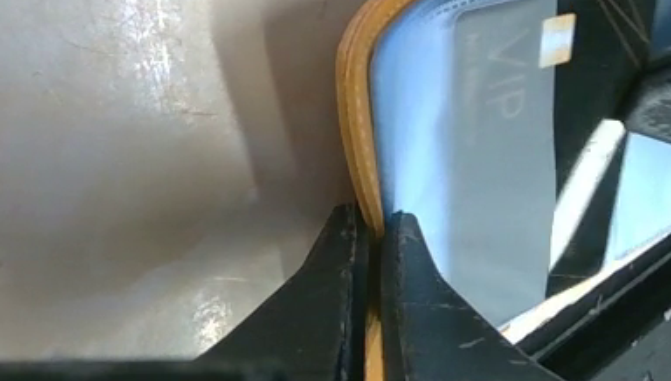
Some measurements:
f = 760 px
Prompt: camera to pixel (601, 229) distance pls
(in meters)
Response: 0.193 meters

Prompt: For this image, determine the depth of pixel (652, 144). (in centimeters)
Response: 19.1 centimeters

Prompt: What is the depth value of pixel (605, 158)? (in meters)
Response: 0.180 meters

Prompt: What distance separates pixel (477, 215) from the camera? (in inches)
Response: 6.4 inches

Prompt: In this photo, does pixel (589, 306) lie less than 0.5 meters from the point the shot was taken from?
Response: Yes

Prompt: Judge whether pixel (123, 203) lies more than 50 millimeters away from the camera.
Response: Yes

